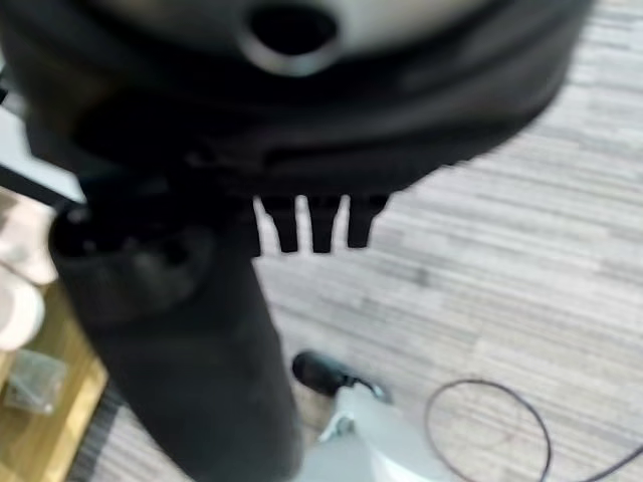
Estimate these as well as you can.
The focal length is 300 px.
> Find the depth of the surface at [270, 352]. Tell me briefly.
0.089 m from the camera.
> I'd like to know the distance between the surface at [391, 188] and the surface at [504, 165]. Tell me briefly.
roughly 0.625 m
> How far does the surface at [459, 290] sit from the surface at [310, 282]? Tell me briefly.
Close to 0.276 m.
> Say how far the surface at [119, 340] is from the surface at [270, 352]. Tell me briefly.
The distance is about 0.039 m.
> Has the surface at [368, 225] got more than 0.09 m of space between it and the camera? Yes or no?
yes
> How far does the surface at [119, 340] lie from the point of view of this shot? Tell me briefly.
It's 0.068 m away.
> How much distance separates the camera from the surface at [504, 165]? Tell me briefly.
Close to 0.577 m.
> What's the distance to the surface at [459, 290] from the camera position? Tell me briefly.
0.543 m or so.
